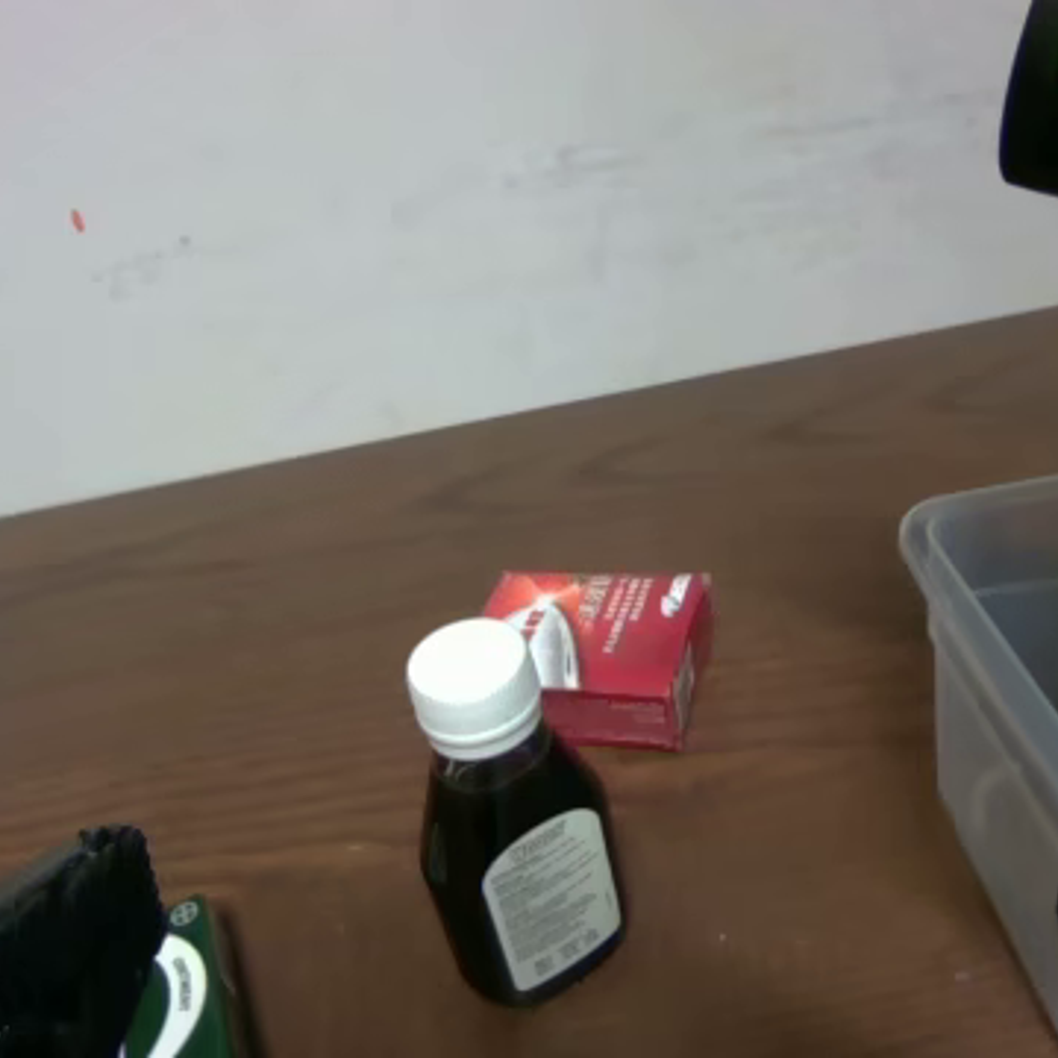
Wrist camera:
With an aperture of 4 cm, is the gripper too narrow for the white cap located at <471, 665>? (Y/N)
N.
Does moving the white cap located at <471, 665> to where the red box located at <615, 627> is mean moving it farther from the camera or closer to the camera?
farther
